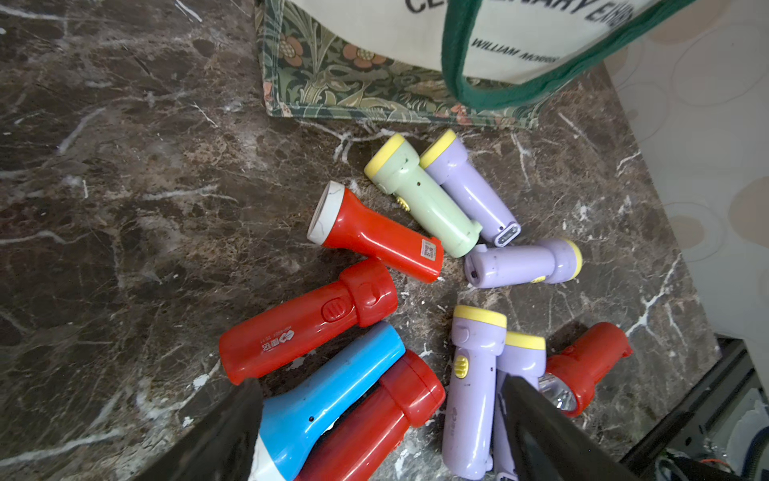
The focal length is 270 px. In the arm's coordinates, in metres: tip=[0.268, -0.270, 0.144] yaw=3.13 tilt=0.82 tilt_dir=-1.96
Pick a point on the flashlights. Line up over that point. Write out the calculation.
Flashlights: pixel (307, 329)
Going straight down, the gripper lands at: (319, 354)
Gap right in the image ≈ -0.015 m
Gap up in the image ≈ 0.019 m
Image right, in the arm's axes = (cos(yaw), sin(yaw)) = (cos(3.13), sin(3.13)) = (-1.000, 0.012)
Image up, in the arm's axes = (-sin(yaw), cos(yaw)) = (-0.012, -1.000)
Move = gap right × image right + gap up × image up = -0.015 × (-1.000, 0.012) + 0.019 × (-0.012, -1.000) = (0.015, -0.019) m
New position = tip + move = (0.268, -0.270) + (0.015, -0.019) = (0.283, -0.289) m
Distance to move = √(0.015² + (-0.019)²) = 0.024 m
Already lined up (within 0.02 m)? 0.024 ≥ 0.02, so no
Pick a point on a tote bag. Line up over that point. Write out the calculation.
Tote bag: pixel (375, 33)
Going straight down, the gripper lands at: (319, 354)
Gap right in the image ≈ 0.006 m
Gap up in the image ≈ 0.186 m
Image right, in the arm's axes = (cos(yaw), sin(yaw)) = (cos(3.13), sin(3.13)) = (-1.000, 0.012)
Image up, in the arm's axes = (-sin(yaw), cos(yaw)) = (-0.012, -1.000)
Move = gap right × image right + gap up × image up = 0.006 × (-1.000, 0.012) + 0.186 × (-0.012, -1.000) = (-0.008, -0.186) m
New position = tip + move = (0.268, -0.270) + (-0.008, -0.186) = (0.260, -0.456) m
Distance to move = √((-0.008)² + (-0.186)²) = 0.186 m
Already lined up (within 0.02 m)? 0.186 ≥ 0.02, so no
